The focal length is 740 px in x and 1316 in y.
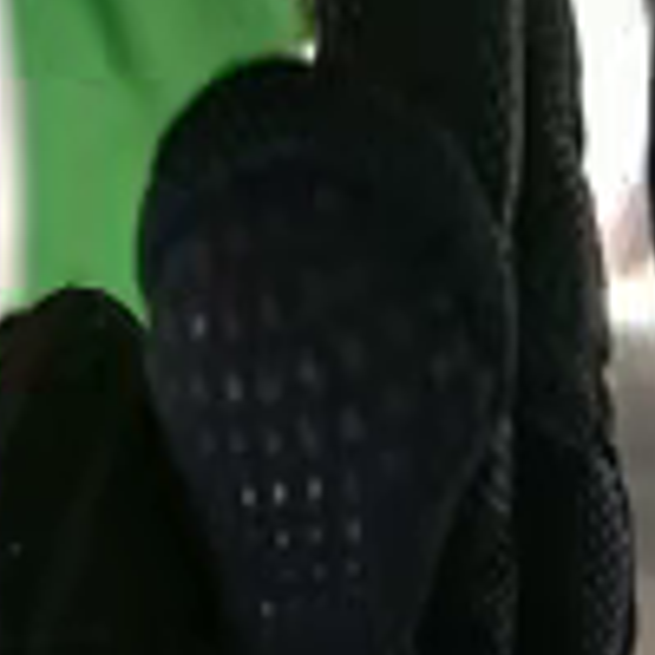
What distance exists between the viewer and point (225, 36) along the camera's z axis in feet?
4.520

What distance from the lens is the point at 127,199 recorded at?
1318 mm

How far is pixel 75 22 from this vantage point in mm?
1249

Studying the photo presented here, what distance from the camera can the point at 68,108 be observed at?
1.250m

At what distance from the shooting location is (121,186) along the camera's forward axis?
131.2 centimetres

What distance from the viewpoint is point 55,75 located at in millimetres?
1232

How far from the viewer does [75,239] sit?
1.255 m

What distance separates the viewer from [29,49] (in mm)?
1197
